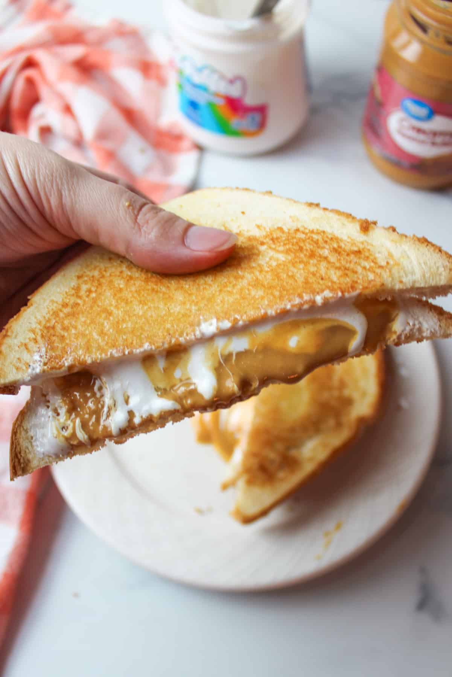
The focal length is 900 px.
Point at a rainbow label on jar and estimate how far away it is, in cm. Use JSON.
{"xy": [217, 101], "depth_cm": 55.0}
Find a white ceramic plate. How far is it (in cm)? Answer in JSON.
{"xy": [280, 544], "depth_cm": 47.0}
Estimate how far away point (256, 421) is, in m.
0.491
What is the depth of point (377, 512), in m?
0.471
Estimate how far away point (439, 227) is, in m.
0.561
